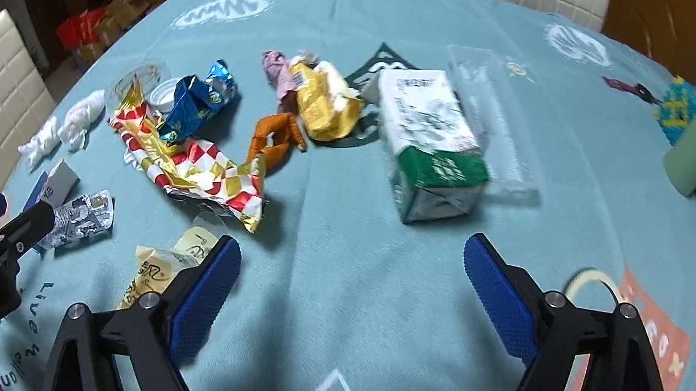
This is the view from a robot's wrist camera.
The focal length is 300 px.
Could you tell me the width of the yellow wrapper at (330, 106) in millimeters? Answer in JSON.
=> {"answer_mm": 46}
